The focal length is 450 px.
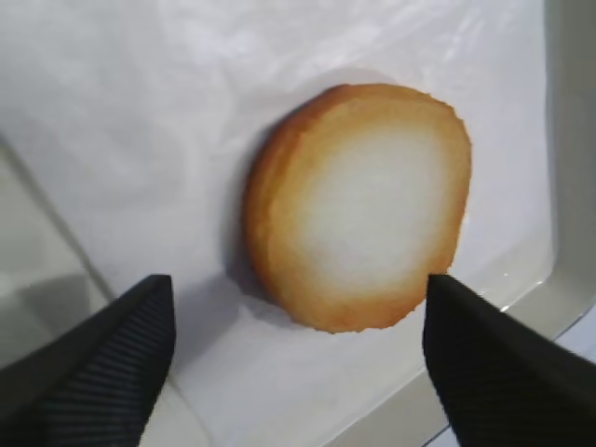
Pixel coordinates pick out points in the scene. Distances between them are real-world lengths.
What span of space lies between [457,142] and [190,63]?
0.101 meters

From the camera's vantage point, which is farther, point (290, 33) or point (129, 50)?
point (290, 33)

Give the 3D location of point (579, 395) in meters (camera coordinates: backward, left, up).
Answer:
(-0.065, -0.039, -0.027)

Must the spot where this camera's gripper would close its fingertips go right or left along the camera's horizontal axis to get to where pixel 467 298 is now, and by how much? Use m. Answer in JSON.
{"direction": "right", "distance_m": 0.036}

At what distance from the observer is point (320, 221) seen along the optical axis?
0.509ft

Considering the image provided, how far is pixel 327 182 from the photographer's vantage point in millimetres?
151

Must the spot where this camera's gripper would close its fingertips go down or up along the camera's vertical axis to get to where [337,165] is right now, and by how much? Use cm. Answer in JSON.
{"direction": "up", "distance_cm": 4.0}

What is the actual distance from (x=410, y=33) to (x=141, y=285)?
5.00 inches

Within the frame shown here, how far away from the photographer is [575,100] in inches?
8.44

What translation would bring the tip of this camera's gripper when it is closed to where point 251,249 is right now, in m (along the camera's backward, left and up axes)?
(-0.033, 0.017, 0.012)

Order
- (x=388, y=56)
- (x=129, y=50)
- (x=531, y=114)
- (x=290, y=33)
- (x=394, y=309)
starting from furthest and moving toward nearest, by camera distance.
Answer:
(x=531, y=114) → (x=394, y=309) → (x=388, y=56) → (x=290, y=33) → (x=129, y=50)

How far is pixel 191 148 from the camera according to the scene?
143mm

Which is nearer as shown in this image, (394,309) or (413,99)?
(413,99)

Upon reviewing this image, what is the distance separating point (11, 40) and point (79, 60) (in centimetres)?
1.5

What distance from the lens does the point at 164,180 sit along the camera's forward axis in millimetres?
142

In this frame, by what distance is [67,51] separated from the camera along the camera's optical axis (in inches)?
4.66

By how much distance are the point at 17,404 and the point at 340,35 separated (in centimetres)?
13.5

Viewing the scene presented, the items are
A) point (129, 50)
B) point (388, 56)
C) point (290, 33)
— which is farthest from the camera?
point (388, 56)

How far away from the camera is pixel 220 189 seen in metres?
0.152

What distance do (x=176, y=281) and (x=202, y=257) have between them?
0.012 m

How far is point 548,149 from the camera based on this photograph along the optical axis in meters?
0.228

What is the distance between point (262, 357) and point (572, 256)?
0.185 m

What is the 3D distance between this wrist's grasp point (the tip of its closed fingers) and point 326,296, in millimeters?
48

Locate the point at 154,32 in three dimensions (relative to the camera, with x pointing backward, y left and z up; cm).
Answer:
(-12.7, 4.0, 4.7)

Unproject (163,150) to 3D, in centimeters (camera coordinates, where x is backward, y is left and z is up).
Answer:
(-13.9, 4.1, 1.6)

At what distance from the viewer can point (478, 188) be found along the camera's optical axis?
0.701 ft

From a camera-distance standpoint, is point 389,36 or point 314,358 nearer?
point 389,36
